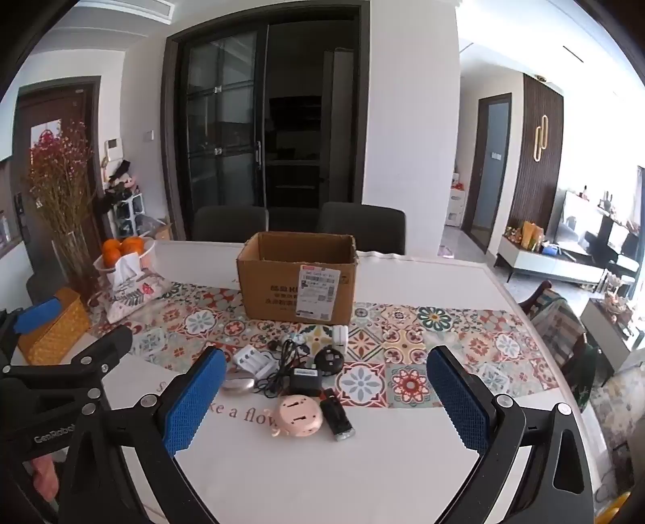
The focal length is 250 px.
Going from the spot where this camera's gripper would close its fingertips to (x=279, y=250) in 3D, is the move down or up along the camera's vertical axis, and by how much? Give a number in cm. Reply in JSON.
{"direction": "up", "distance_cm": 10.3}

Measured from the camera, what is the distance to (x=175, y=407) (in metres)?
0.065

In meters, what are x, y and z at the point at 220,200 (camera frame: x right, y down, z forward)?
(-0.854, -0.627, 1.815)

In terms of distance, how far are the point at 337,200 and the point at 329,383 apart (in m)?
1.617

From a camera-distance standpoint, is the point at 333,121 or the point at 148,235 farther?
the point at 148,235

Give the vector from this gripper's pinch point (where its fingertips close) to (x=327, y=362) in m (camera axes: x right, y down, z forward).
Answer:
(0.002, 0.112, 0.288)

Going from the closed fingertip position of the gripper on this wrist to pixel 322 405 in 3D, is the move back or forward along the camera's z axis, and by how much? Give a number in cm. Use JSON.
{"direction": "forward", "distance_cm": 21.8}

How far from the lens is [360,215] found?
3.291ft

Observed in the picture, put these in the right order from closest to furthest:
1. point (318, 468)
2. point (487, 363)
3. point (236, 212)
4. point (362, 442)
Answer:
point (318, 468) < point (362, 442) < point (487, 363) < point (236, 212)

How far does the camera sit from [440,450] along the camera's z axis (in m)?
0.285

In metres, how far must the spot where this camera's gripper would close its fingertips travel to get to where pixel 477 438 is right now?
0.088

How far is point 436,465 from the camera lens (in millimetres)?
264

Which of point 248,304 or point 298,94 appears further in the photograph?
point 298,94

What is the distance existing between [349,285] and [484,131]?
3826 mm

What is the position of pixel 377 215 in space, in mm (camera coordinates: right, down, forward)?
(211, -259, 993)

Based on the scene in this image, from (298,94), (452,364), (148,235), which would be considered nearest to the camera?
(452,364)

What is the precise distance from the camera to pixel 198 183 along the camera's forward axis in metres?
1.741

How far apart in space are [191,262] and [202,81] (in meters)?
1.604

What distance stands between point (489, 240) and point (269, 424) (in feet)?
10.543

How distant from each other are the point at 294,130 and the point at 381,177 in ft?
5.171

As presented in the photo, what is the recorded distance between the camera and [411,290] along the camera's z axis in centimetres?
66.7

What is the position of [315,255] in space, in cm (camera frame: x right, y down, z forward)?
(-2.4, -5.2, 59.0)

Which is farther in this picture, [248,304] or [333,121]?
[333,121]

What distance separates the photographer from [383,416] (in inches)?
13.76

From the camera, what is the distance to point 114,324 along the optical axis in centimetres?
46.9

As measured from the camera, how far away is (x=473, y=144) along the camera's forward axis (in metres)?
2.864

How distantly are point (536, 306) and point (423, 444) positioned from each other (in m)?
0.630
